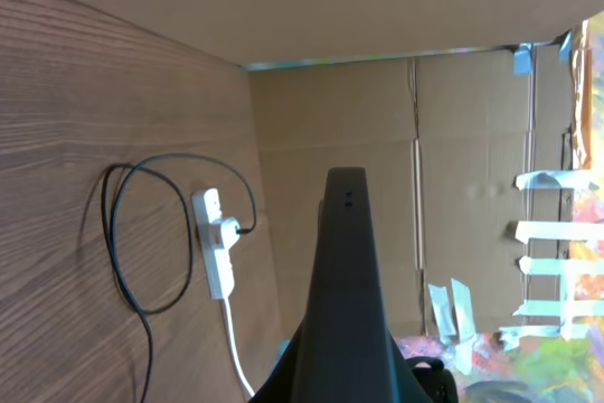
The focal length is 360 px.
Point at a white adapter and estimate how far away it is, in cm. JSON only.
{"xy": [218, 228], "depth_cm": 63.3}
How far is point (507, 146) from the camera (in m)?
0.97
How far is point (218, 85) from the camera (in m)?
0.78
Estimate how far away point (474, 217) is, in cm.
102.3
